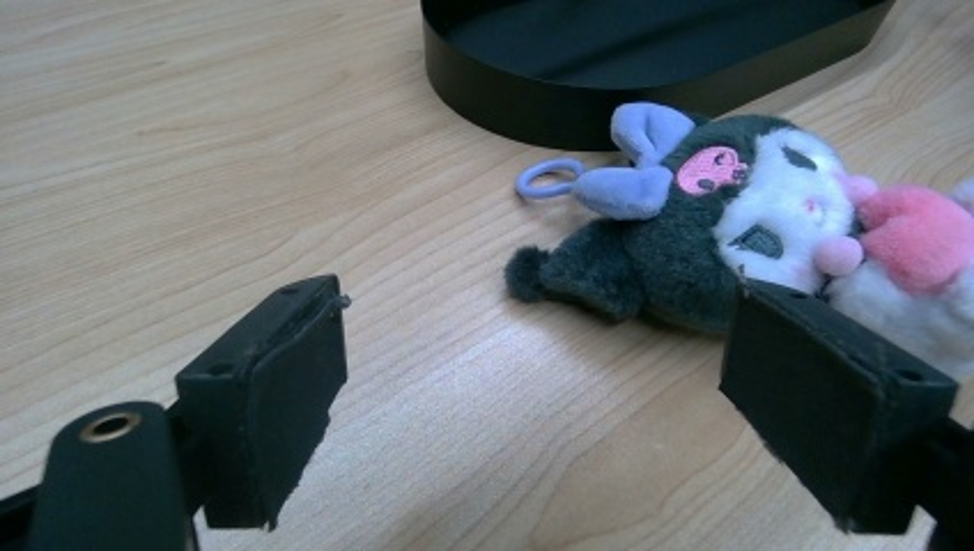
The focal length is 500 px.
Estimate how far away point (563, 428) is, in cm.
14.1
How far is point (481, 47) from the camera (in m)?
0.263
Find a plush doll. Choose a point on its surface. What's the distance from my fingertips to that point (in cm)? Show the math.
Where the fingertips would meet: at (529, 308), depth ≈ 11.4 cm
Plush doll: at (724, 203), depth ≈ 13.5 cm
Forward = object depth - fingertip depth = 13.5 - 11.4 = 2.1 cm
Right of the fingertips ≈ 5.5 cm
Down from the fingertips ≈ -2.7 cm
Straight-line distance = √(forward² + right² + down²) = √(2.1² + 5.5² + (-2.7)²) = 6.5 cm
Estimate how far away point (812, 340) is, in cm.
7.2
